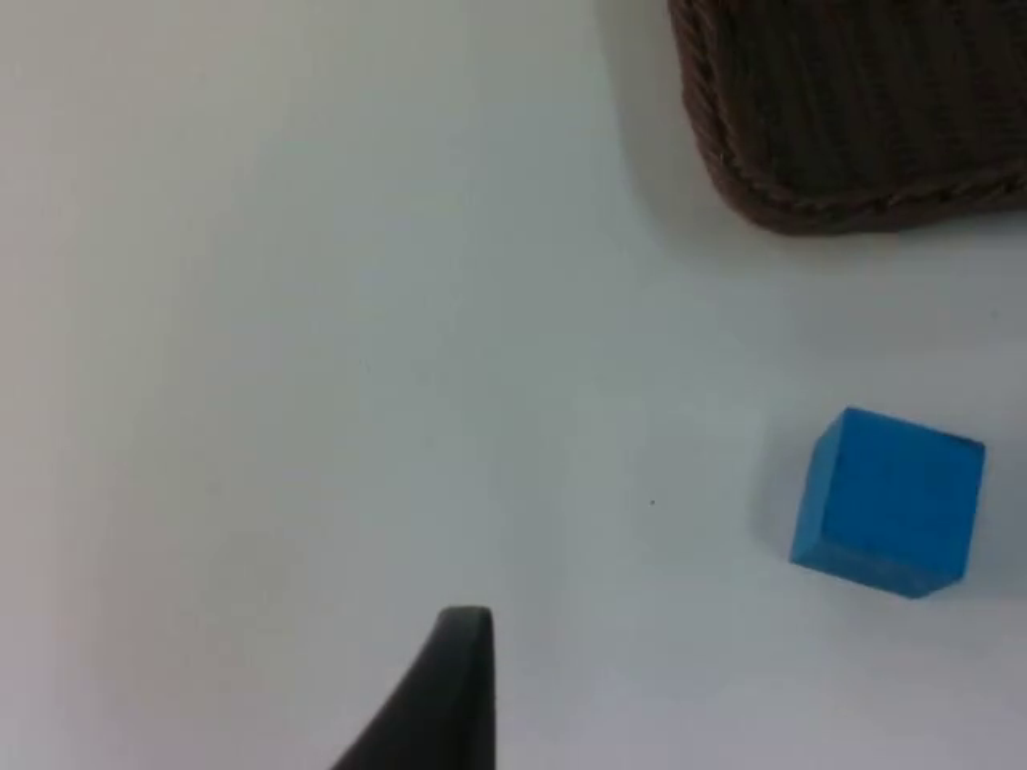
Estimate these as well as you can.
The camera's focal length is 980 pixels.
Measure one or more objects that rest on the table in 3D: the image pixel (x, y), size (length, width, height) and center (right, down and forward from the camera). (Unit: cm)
- blue cube: [888, 504]; [5.3, 5.2, 4.9]; [13.4, 4.6, 36.4] cm

